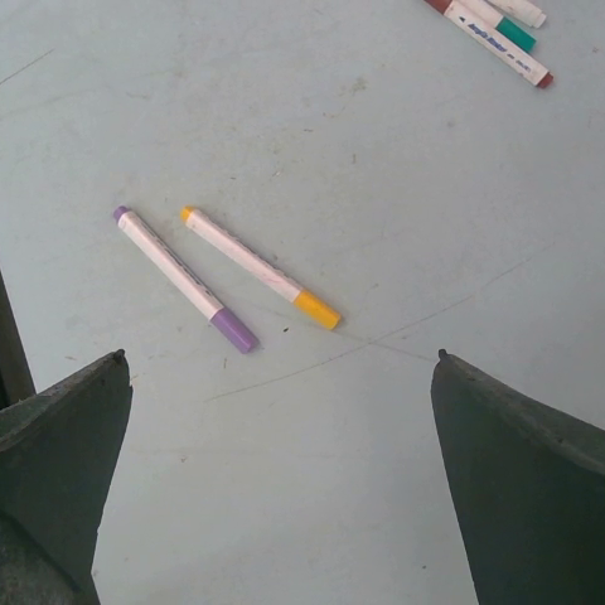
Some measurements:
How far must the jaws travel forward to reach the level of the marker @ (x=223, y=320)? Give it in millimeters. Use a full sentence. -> Projected onto the approach axis, the distance from the fingertips to the marker @ (x=223, y=320) comes to 123 millimetres.
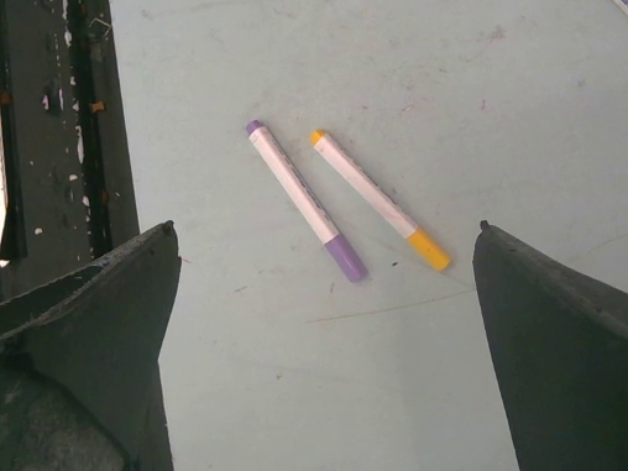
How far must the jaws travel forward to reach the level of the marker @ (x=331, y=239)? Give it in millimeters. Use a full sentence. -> Projected onto the approach axis, the distance from the fingertips to the marker @ (x=331, y=239) comes to 100 millimetres.
